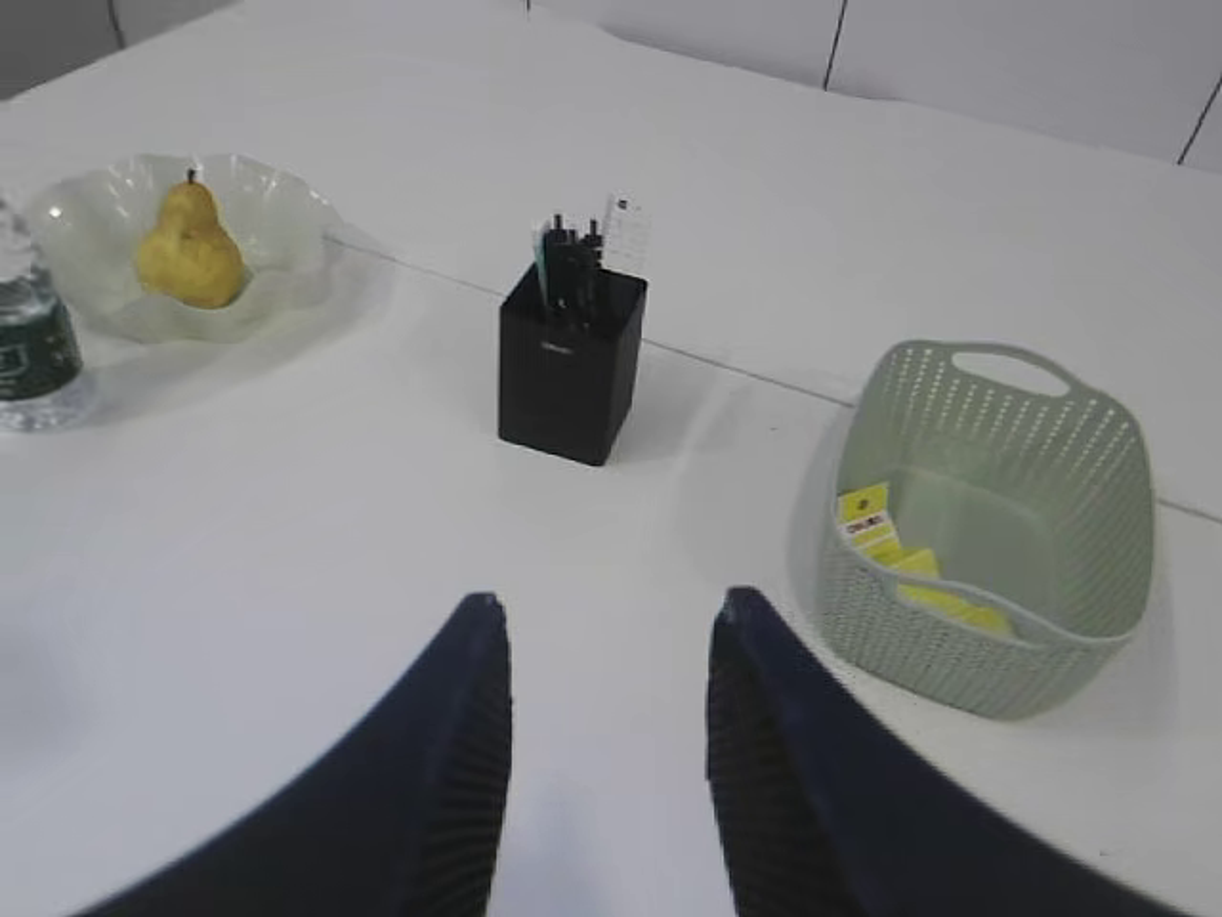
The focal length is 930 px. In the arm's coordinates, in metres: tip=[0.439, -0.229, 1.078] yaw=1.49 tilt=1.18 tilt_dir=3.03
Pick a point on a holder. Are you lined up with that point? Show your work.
Holder: pixel (566, 373)
Going straight down, the gripper lands: below the picture
Error right in the picture ≈ 0.004 m
Error up in the picture ≈ 0.342 m
Picture right, in the arm's axes = (cos(yaw), sin(yaw)) = (cos(1.49), sin(1.49)) = (0.081, 0.997)
Picture up, in the arm's axes = (-sin(yaw), cos(yaw)) = (-0.997, 0.081)
Move = error right × picture right + error up × picture up = 0.004 × (0.081, 0.997) + 0.342 × (-0.997, 0.081) = (-0.341, 0.032) m
Target = tip + move = (0.439, -0.229) + (-0.341, 0.032) = (0.098, -0.197) m
Length of the move = √((-0.341)² + 0.032²) = 0.342 m
Lined up (within 0.02 m)? 0.342 ≥ 0.02, so no
